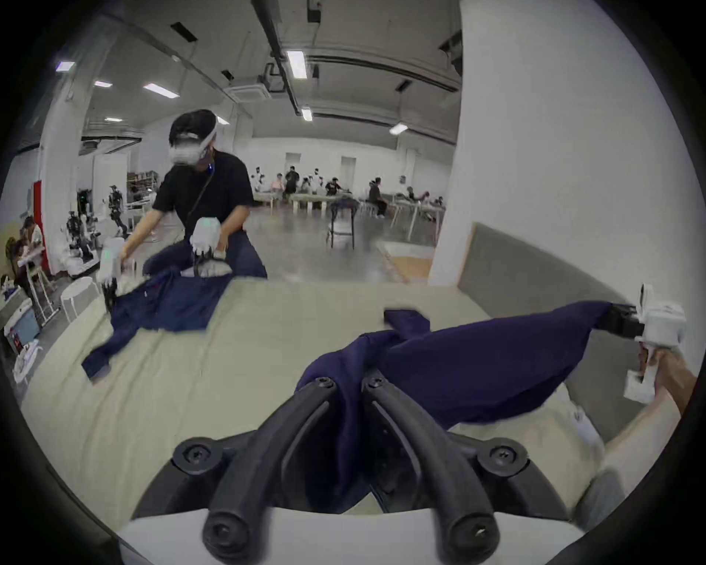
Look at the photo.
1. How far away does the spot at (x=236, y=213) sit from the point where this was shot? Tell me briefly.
Estimated at 1012 mm.
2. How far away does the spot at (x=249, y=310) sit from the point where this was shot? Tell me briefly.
657 mm from the camera.
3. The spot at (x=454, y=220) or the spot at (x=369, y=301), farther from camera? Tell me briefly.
The farther one is the spot at (x=454, y=220).
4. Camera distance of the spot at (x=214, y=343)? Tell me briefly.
Maybe 492 mm.
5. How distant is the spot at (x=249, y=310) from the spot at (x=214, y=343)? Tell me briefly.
It's about 186 mm.
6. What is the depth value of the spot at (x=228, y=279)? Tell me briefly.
The spot at (x=228, y=279) sits about 821 mm away.
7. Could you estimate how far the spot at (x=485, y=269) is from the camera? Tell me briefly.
That's 860 mm.
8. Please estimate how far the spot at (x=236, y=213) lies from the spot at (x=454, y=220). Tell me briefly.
I'd say 1343 mm.
